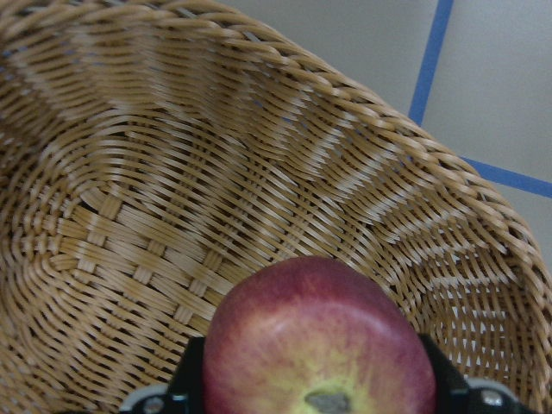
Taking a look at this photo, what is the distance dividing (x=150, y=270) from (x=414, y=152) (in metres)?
0.15

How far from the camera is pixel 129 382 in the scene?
0.735 feet

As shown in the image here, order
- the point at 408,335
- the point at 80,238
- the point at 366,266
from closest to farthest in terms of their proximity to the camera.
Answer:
1. the point at 408,335
2. the point at 80,238
3. the point at 366,266

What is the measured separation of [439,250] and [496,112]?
109mm

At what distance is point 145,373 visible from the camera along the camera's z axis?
0.739ft

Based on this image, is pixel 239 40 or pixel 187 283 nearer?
pixel 239 40

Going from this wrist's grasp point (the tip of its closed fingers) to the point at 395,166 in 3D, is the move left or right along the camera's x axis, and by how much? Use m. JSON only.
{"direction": "right", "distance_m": 0.047}

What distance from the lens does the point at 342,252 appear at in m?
0.24

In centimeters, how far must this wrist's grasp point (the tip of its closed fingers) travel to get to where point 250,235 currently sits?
8.7

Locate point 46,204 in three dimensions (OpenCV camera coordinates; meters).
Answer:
(-0.122, -0.001, 0.211)

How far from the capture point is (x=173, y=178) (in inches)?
8.86

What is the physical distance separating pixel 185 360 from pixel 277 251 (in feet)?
0.38

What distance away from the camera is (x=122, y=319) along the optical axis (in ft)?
0.73

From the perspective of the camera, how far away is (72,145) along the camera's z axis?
0.688ft

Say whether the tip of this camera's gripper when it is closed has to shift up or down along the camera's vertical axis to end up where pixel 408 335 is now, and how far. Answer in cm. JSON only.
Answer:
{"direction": "up", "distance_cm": 1.8}

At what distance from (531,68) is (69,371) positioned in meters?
0.34

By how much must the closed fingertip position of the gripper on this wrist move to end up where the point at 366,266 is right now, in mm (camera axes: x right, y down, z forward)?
(43, -21, 87)

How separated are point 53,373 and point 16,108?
14.0cm

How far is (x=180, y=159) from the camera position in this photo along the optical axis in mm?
223

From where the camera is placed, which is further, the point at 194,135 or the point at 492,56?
the point at 492,56

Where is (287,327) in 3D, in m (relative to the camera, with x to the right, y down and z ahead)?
(0.003, 0.035, 0.116)

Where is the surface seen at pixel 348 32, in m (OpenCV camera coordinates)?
(0.043, -0.107, 0.246)

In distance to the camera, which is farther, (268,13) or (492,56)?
(492,56)

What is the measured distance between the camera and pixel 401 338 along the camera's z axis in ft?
0.40

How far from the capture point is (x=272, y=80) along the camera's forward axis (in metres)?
0.19

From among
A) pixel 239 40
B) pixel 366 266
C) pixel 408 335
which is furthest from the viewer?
pixel 366 266

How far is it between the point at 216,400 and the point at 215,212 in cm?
12.3
